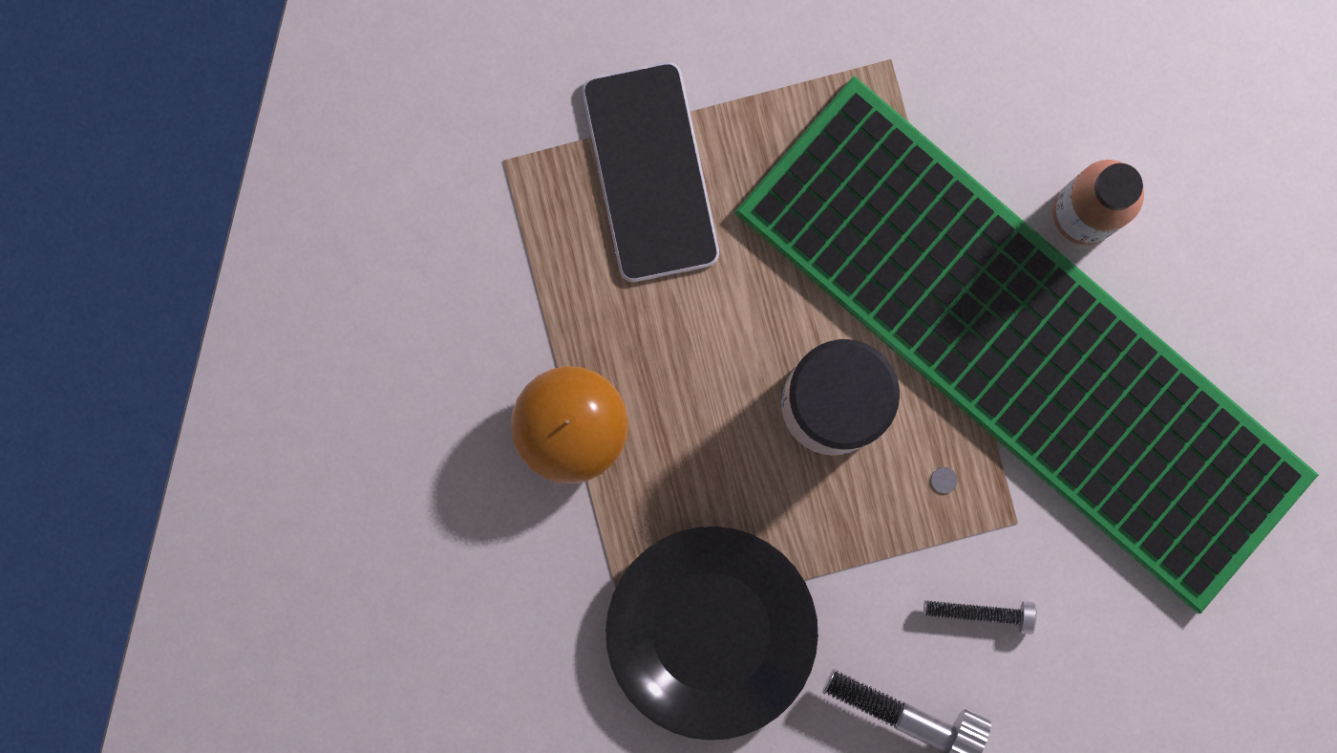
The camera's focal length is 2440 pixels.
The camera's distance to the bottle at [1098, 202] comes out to 1.6m.
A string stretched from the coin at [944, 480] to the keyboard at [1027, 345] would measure 0.1m.
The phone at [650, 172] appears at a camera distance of 1.7m.
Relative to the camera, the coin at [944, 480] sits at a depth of 1.7m.
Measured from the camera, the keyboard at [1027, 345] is 1.7m away.
